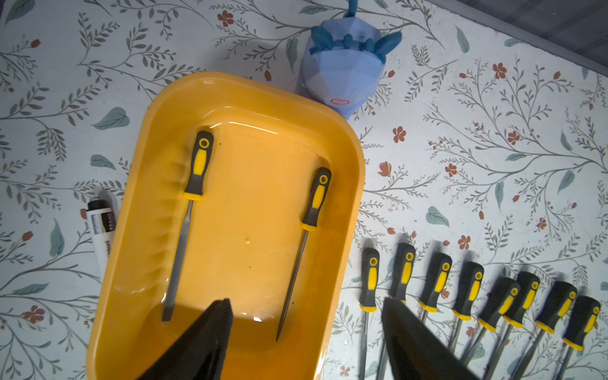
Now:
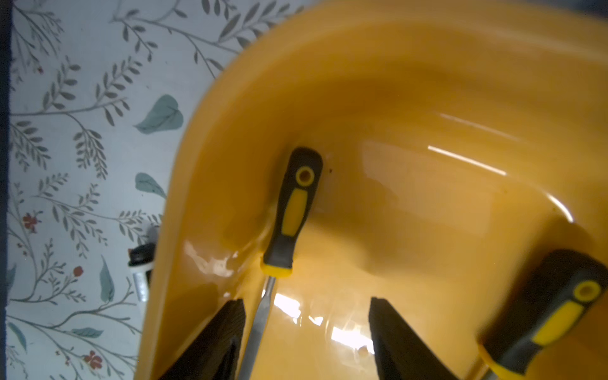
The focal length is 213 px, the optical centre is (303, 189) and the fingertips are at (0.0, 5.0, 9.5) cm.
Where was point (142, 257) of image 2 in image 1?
[97, 205]
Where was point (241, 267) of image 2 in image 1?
[171, 201]
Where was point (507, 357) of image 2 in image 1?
[308, 219]
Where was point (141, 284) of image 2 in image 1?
[97, 224]
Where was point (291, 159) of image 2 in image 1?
[196, 135]
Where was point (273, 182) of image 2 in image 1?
[188, 148]
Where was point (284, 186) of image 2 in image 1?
[193, 149]
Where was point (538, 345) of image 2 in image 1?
[316, 209]
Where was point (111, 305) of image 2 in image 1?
[60, 258]
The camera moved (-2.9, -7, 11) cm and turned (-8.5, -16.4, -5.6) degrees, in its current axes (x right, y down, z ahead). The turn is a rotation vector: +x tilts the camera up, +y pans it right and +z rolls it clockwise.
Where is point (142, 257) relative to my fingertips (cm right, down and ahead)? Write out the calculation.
Match in image 1: (97, 205)
Lens distortion: small
Without the rotation = (97, 205) rotated by (8.5, 16.4, 5.6) degrees = (192, 159)
Parallax in y = 159 - 257 = -98 px
Pixels from centre = 159 - 189 = -30 px
Depth = (focal length * move down - pixels from centre * move ahead) / parallax = (213 * (-7) - (-30) * 11) / (-98) = (-1491 - (-330)) / (-98) = -1161 / (-98) = 11.8 cm
Right of the camera: about -9.0 cm
Down from the camera: about 3.5 cm
Offset = (right, down, depth) - fingertips = (-9.0, 3.5, 11.8) - (0.0, 5.0, 9.5) = (-9.0, -1.5, 2.3) cm
If I closed now, would that point be between the fingertips? no
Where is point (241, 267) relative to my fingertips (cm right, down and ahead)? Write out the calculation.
Match in image 1: (171, 201)
Lens distortion: small
Without the rotation = (171, 201) rotated by (8.5, 16.4, 5.6) degrees = (245, 161)
Parallax in y = 161 - 267 = -106 px
Pixels from centre = 161 - 189 = -28 px
Depth = (focal length * move down - pixels from centre * move ahead) / parallax = (213 * (-7) - (-28) * 11) / (-106) = (-1491 - (-308)) / (-106) = -1183 / (-106) = 11.2 cm
Right of the camera: about -3.2 cm
Down from the camera: about 3.8 cm
Offset = (right, down, depth) - fingertips = (-3.2, 3.8, 11.2) - (0.0, 5.0, 9.5) = (-3.2, -1.2, 1.7) cm
If I closed now, would that point be between the fingertips? no
